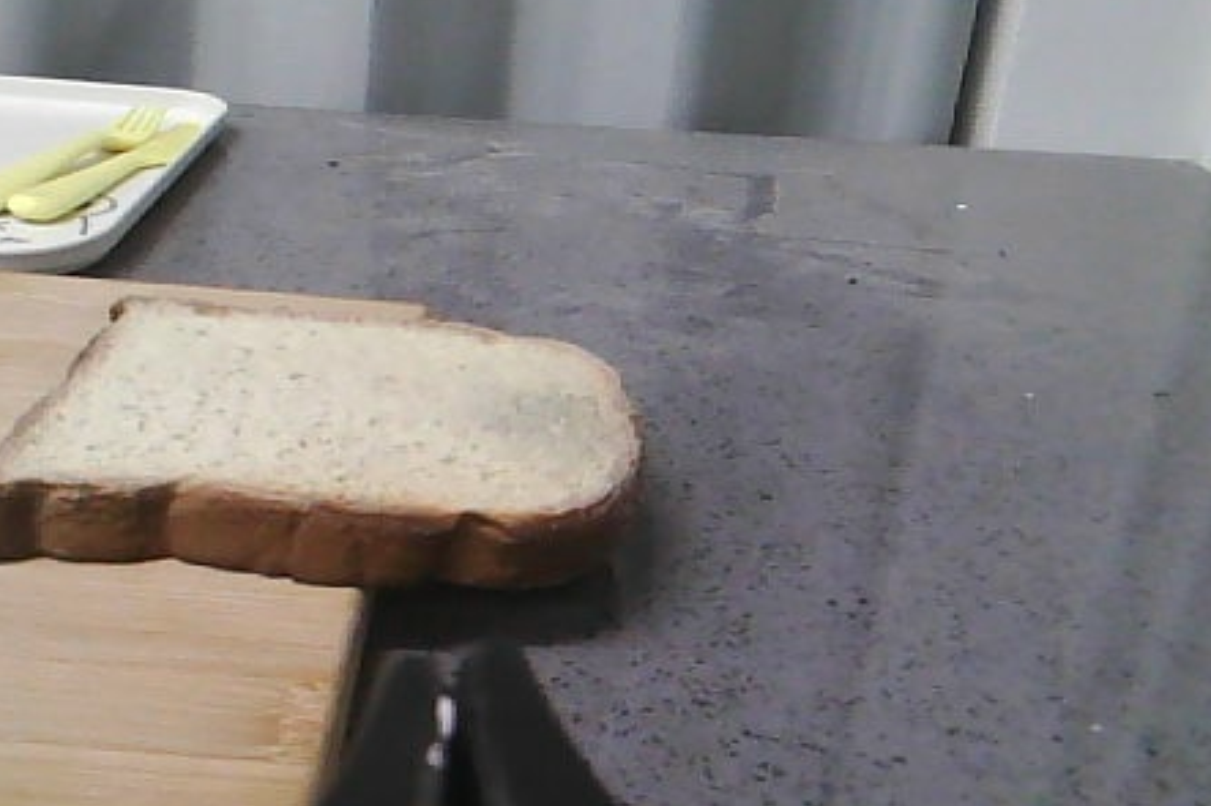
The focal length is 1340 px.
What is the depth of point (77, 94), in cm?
69.4
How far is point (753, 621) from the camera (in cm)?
30.0
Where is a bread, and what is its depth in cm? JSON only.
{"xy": [329, 446], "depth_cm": 29.2}
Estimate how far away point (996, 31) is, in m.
0.726
